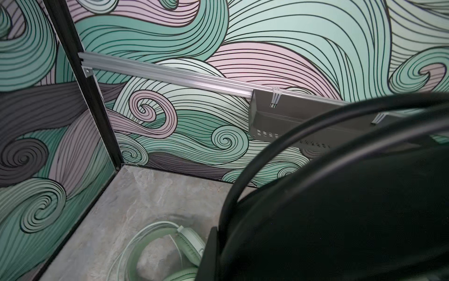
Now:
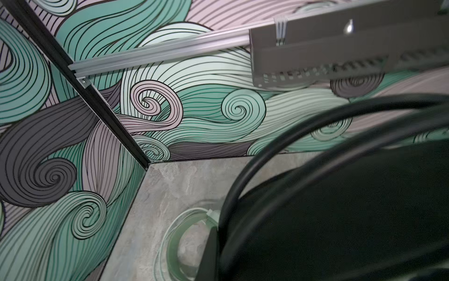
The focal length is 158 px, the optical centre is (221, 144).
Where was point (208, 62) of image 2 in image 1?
[213, 97]
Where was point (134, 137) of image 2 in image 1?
[116, 134]
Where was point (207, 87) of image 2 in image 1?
[205, 115]
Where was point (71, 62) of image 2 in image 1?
[82, 51]
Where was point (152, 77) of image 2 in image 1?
[158, 91]
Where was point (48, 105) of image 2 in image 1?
[43, 83]
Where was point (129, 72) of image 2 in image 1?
[138, 78]
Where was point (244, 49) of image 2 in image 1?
[245, 99]
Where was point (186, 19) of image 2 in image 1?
[206, 61]
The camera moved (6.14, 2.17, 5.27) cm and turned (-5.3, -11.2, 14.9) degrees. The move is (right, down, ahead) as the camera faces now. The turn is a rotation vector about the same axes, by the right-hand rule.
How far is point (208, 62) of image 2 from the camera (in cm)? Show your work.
Match in image 1: (213, 97)
Lens distortion: small, but non-square pixels can throw off triangulation
Depth by eye ≈ 41.4 cm
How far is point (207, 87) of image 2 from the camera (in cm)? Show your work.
Match in image 1: (205, 115)
Lens distortion: small
Without the rotation = (205, 115) rotated by (5.3, 11.2, -14.9) degrees = (227, 101)
Parallax in x = 227 − 207 = 20 px
Pixels from centre = 227 − 221 = 6 px
Depth = (focal length × move right − pixels from centre × move ahead) ÷ parallax = (158 × 6.14 − 6 × 5.27) ÷ 20 = (970.12 − 31.62) ÷ 20 = 938.5 ÷ 20 = 46.9 cm
